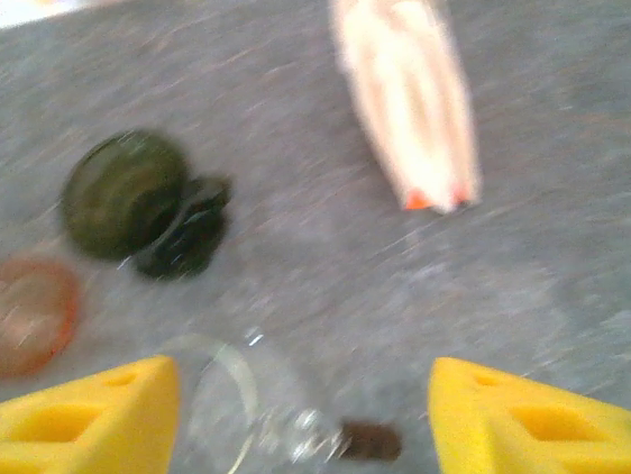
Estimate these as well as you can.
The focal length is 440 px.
Prompt: how far forward must the claw go to be level with the dark green dripper located at (x=135, y=201)
[centimetres]
Response: approx. 25.4 cm

Prompt: For the dark green dripper located at (x=135, y=201), what's the left/right correction for the gripper in centimetres?
Response: 13.6 cm to the left

